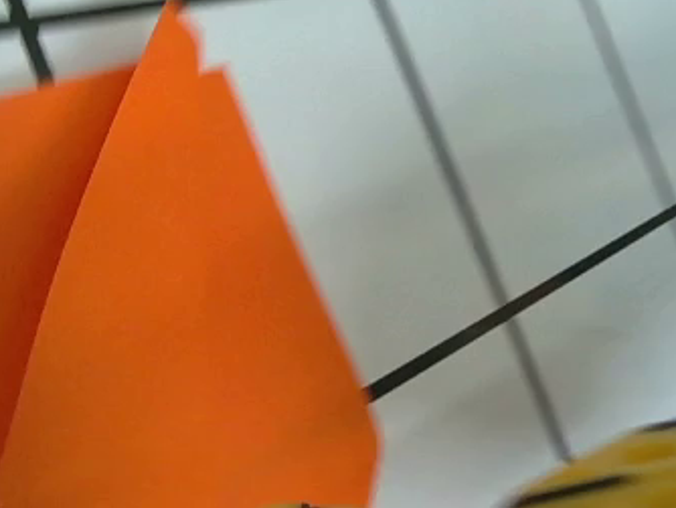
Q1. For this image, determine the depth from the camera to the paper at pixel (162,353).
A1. 15.8 centimeters

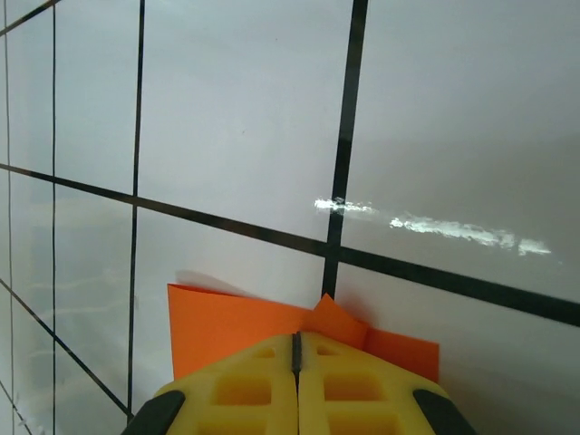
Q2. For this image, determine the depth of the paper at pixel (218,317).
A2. 11.6 centimeters

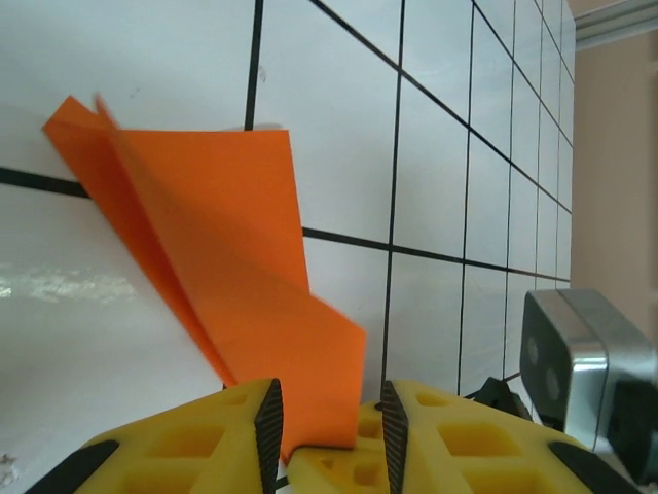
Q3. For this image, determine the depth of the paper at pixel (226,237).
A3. 14.0 centimeters

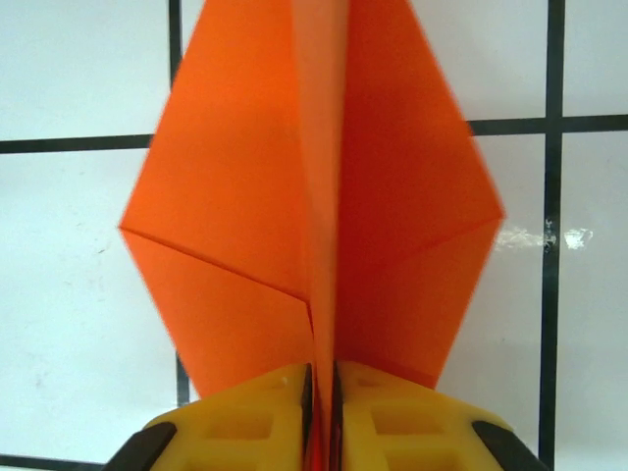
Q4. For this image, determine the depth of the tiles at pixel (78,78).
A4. 11.5 centimeters

